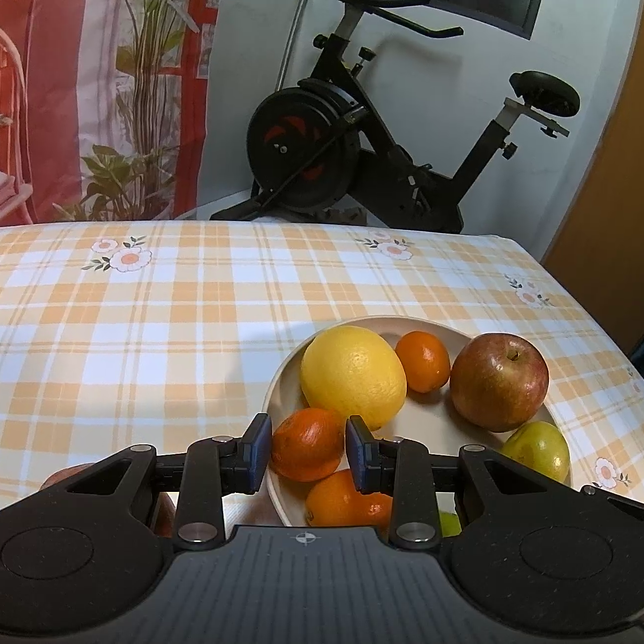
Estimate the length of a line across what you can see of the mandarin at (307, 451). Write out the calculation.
Actual size ≈ 3.5 cm
Endpoints: (305, 483), (310, 407)
Size in the image = sqrt((310 - 305)^2 + (483 - 407)^2) = 76 px
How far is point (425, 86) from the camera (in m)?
1.053
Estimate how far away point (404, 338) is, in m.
0.233
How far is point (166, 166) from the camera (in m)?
0.759
